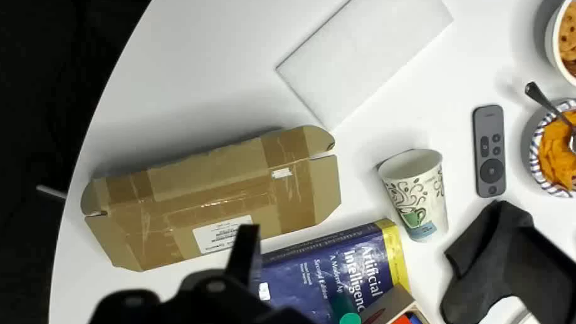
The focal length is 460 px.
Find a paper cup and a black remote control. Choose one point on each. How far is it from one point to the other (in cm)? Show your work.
Paper cup: at (417, 200), depth ≈ 61.8 cm
Black remote control: at (490, 150), depth ≈ 69.0 cm
Offset across the image ≈ 14.8 cm
Depth offset = 69.0 - 61.8 = 7.2 cm
Total distance = √(offset across the image² + depth offset²) = √(14.8² + 7.2²) = 16.5 cm
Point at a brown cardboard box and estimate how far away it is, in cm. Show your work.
Position in the image: (217, 178)
Opposite edges: (92, 232), (337, 167)
Apparent size = √((337 - 92)² + (232 - 167)²) = 253 px
True size ≈ 31.4 cm
Distance from the camera = focal length · true size / apparent size = 460 · 31.4 / 253 = 57.1 cm
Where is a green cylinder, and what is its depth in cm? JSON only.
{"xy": [349, 322], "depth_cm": 63.9}
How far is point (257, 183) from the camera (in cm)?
56.0
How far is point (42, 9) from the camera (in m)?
1.38
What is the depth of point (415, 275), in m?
0.73
